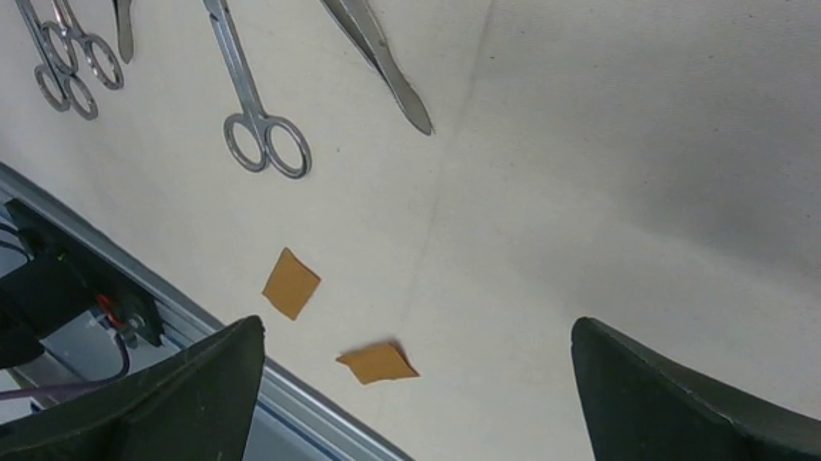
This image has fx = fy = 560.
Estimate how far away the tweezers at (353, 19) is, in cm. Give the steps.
Real size ≈ 1.2 cm
Opposite edges: (341, 28), (371, 8)
Apparent size = √((371 - 341)² + (28 - 8)²) = 36 px
Depth = focal length · real size / apparent size = 560 · 1.2 / 36 = 18.7 cm
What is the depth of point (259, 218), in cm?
29.1
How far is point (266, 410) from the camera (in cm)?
45.4
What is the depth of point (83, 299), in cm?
49.0
